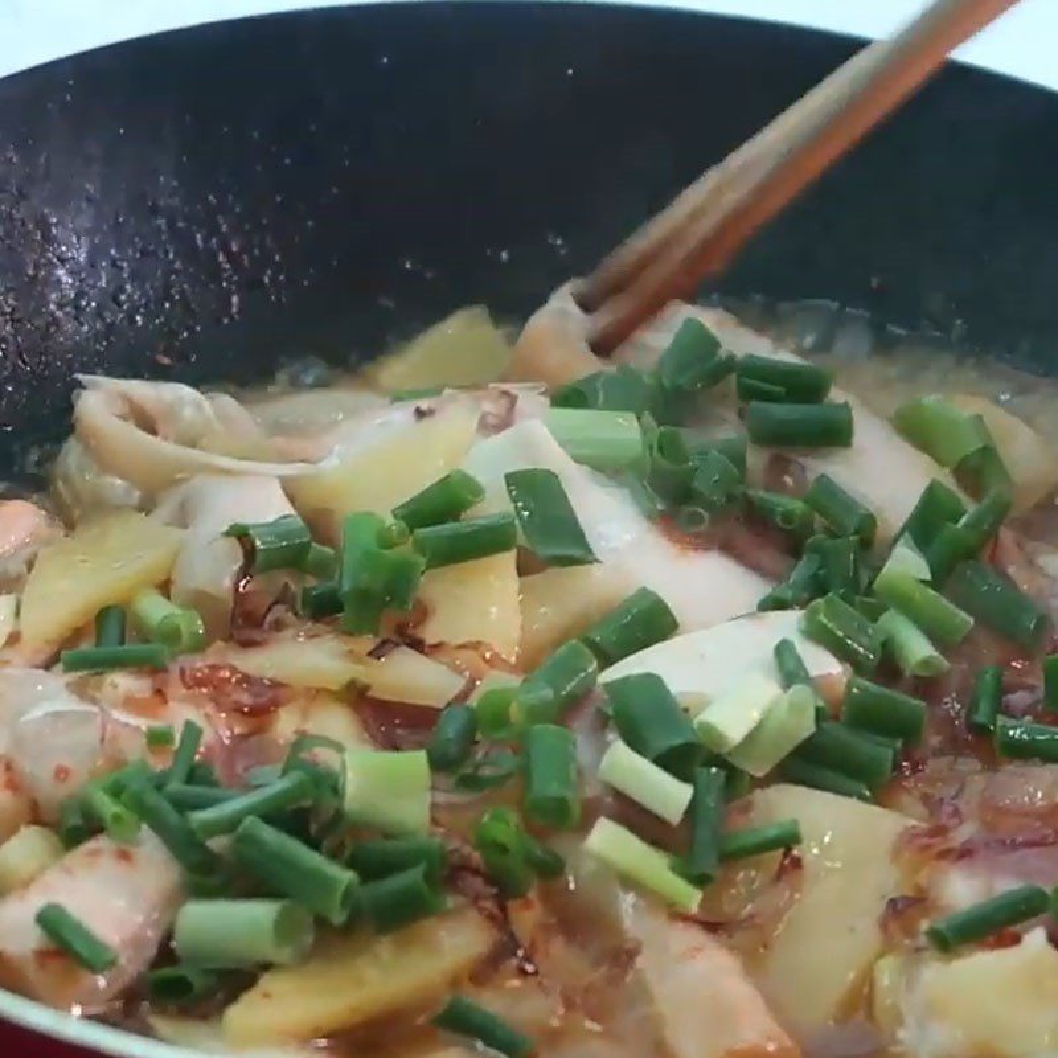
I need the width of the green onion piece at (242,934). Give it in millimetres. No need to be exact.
10mm
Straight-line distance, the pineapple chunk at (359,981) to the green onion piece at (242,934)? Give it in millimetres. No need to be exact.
19mm
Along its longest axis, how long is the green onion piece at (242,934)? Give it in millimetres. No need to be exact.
21mm
